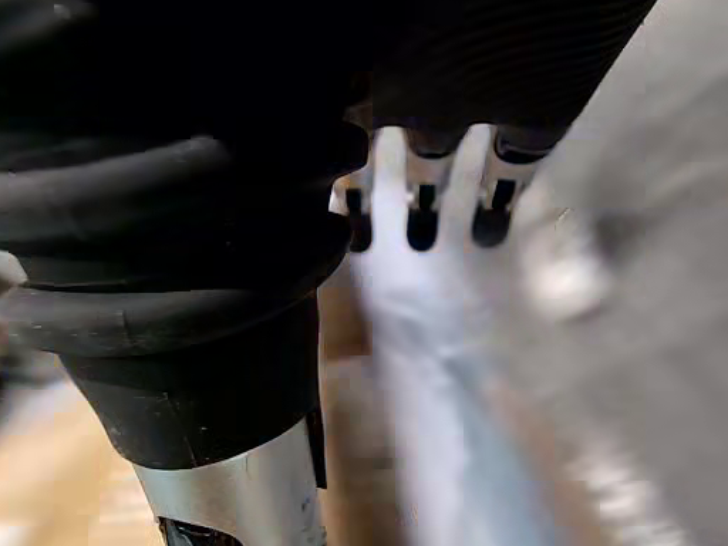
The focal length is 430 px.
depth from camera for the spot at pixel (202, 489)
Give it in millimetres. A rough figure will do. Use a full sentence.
The depth at the spot at pixel (202, 489) is 72 mm.
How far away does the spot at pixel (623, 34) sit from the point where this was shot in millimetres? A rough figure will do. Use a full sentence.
The spot at pixel (623, 34) sits 77 mm from the camera.
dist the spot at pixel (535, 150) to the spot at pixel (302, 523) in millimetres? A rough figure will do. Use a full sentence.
The actual distance between the spot at pixel (535, 150) and the spot at pixel (302, 523) is close to 109 mm.
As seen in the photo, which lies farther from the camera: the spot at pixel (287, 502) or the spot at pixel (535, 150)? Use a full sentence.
In this photo, of the spot at pixel (287, 502) and the spot at pixel (535, 150), the more distant one is the spot at pixel (535, 150).
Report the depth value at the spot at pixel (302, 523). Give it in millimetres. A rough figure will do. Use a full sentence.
From where the picture was taken, the spot at pixel (302, 523) is about 87 mm away.
